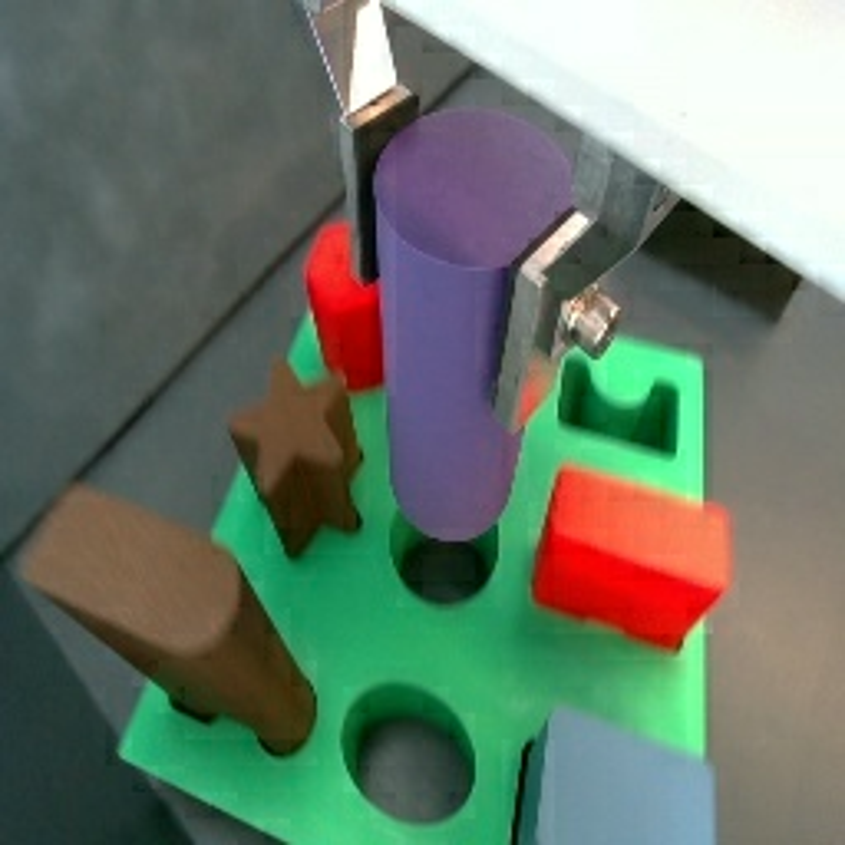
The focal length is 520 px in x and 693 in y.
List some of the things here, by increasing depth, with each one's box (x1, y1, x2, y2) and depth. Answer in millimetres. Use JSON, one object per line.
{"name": "brown star block", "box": [23, 485, 317, 753], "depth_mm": 137}
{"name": "blue gray block", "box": [515, 710, 716, 845], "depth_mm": 156}
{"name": "red block", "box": [535, 465, 733, 650], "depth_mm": 186}
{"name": "brown star block", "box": [231, 363, 363, 558], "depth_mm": 216}
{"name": "green shape sorter board", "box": [122, 337, 706, 845], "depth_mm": 222}
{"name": "red block", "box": [304, 221, 383, 389], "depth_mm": 252}

